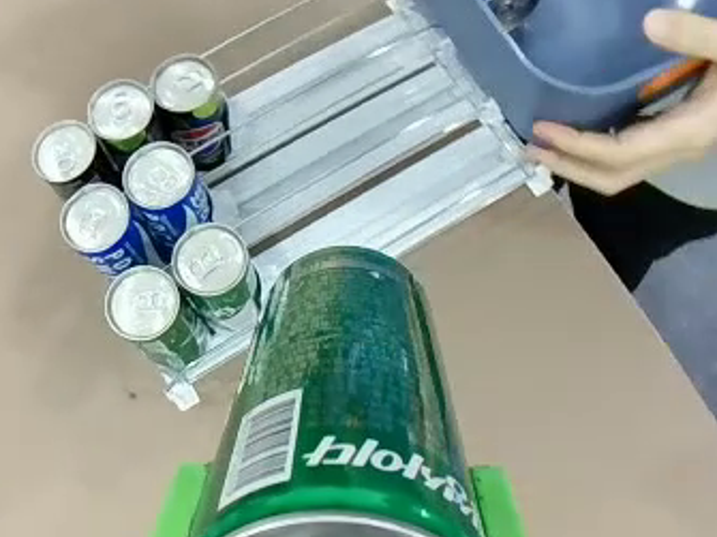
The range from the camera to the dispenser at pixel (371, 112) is 69.6 cm.
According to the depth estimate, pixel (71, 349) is 63.6 cm from the camera.
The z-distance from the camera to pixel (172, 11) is 73.6 cm.
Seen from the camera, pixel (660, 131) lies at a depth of 38.2 cm.
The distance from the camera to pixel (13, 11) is 73.9 cm.
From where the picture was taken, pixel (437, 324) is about 64.4 cm away.
